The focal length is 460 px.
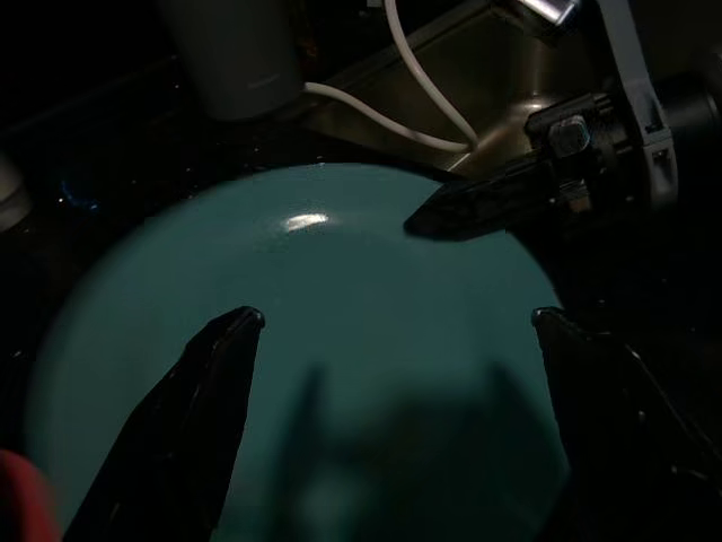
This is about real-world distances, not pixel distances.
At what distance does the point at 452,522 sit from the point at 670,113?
170mm

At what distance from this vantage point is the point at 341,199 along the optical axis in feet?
0.812

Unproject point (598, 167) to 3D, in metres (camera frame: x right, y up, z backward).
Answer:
(0.095, 0.040, -0.185)

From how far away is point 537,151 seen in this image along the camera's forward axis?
0.200m

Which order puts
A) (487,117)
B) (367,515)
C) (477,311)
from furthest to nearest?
(487,117)
(477,311)
(367,515)

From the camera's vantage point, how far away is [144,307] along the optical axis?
21.0 centimetres

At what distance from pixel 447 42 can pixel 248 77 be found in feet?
0.917

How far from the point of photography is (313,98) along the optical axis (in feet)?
1.655

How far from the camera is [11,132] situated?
16.85 inches

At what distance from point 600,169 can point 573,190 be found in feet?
0.043

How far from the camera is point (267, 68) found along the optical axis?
44.1 cm

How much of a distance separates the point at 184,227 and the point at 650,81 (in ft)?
0.716

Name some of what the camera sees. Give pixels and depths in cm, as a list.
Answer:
- plate (317,339): 20.2 cm

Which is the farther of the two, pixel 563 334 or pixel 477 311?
pixel 477 311

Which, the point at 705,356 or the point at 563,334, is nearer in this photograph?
the point at 563,334

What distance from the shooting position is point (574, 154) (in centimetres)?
18.6

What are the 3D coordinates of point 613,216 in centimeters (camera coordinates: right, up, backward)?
(10.7, 2.2, -19.6)

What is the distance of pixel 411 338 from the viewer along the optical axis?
0.645 ft
